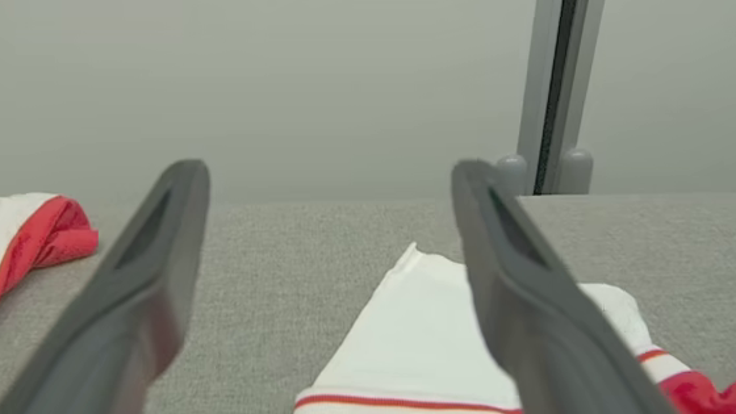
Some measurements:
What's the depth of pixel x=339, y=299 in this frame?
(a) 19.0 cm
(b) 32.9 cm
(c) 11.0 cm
b
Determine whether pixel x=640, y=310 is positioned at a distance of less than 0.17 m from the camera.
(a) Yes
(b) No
b
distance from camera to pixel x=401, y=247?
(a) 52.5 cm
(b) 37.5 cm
b
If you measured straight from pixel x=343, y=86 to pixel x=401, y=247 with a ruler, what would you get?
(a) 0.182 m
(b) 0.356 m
b
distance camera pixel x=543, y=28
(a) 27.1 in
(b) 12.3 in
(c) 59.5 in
a
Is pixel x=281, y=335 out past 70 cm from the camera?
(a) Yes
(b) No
b
